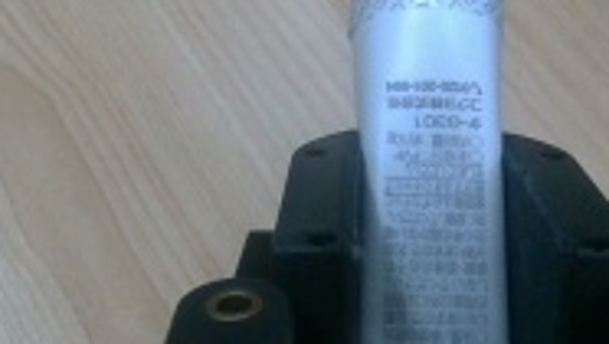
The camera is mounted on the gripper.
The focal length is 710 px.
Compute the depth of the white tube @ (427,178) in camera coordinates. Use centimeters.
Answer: Approximately 9.4 centimeters.
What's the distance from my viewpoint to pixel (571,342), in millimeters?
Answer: I'd say 75 millimeters.
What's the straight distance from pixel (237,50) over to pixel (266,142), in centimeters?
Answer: It comes to 3.4 centimeters.
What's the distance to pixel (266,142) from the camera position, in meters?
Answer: Roughly 0.214 meters.
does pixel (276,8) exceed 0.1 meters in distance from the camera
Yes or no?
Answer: Yes
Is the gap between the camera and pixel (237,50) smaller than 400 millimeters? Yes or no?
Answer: Yes
